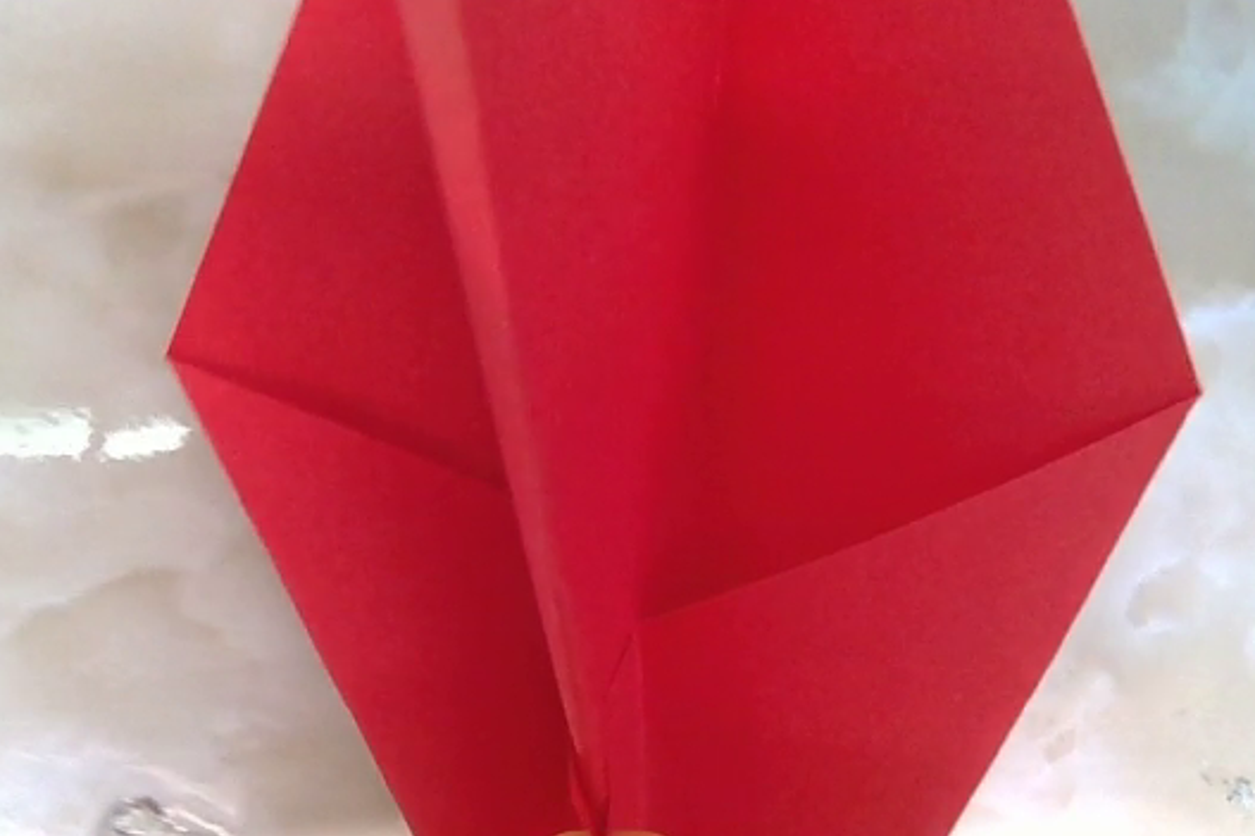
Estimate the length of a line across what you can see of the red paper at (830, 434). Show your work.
Actual size ≈ 12.1 cm
Opposite edges: (213, 434), (1172, 434)
Size in pixels = 1172 - 213 = 959 px
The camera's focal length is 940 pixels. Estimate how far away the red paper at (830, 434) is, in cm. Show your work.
Depth = focal length × actual size / size in pixels = 940 × 12.1 / 959 = 11.9 cm
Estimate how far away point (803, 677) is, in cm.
11.8
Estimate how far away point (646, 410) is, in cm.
10.9
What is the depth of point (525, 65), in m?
0.10
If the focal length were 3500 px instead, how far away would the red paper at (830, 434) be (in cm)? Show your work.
Depth = focal length × actual size / size in pixels = 3500 × 12.1 / 959 = 44.2 cm
